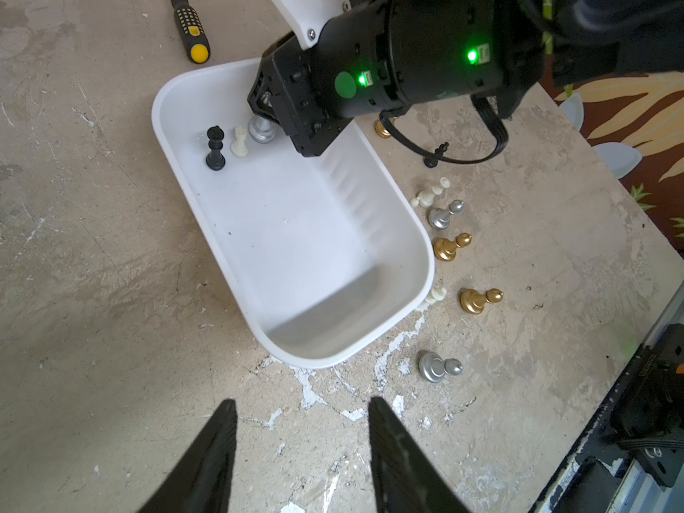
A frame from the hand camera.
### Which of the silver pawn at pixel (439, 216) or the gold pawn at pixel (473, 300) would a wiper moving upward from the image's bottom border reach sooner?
the gold pawn

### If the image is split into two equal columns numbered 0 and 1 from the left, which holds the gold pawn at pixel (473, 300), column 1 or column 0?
column 1

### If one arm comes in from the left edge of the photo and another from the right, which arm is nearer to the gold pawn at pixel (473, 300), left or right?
right

